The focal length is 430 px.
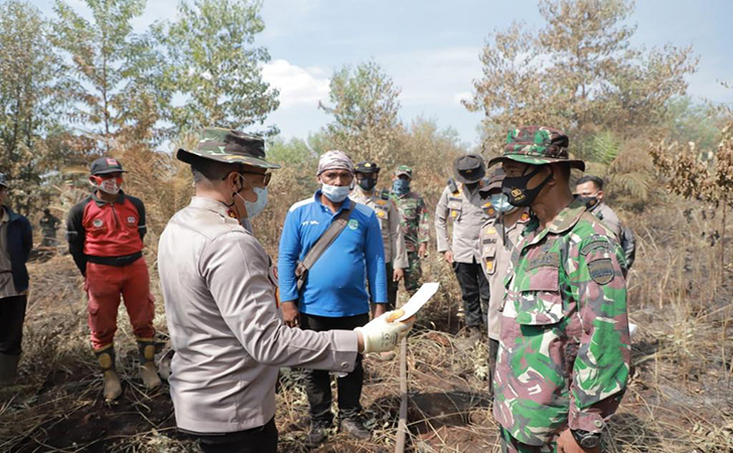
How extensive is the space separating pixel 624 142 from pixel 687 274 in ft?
28.1

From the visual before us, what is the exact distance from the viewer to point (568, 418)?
177 centimetres

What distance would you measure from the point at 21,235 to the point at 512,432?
4.84m

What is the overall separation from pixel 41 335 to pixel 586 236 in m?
5.45

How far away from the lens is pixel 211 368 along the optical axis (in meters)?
1.67

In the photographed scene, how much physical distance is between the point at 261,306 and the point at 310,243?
1.69 metres

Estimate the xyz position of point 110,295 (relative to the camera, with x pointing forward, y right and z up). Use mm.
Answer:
(3973, -2383, -641)

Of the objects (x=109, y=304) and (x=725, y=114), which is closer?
(x=109, y=304)

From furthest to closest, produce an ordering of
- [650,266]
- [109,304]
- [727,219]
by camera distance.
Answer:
1. [727,219]
2. [650,266]
3. [109,304]

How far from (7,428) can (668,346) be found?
632cm

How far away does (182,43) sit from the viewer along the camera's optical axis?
1755cm

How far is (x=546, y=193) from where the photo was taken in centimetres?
194

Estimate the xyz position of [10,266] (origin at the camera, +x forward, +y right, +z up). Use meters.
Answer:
(4.10, -3.41, -0.38)

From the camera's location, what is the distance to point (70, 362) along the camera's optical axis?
4.61 metres

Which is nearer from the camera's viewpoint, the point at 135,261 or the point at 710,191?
the point at 135,261

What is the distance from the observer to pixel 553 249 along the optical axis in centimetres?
181

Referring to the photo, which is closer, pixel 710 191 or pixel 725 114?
pixel 710 191

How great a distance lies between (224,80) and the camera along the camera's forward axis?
17.1 m

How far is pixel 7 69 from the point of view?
45.9ft

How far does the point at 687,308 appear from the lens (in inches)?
200

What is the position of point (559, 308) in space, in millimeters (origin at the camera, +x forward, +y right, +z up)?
(1755, 792, -337)

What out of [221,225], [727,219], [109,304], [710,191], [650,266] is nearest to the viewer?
[221,225]

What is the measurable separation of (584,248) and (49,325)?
5802 millimetres
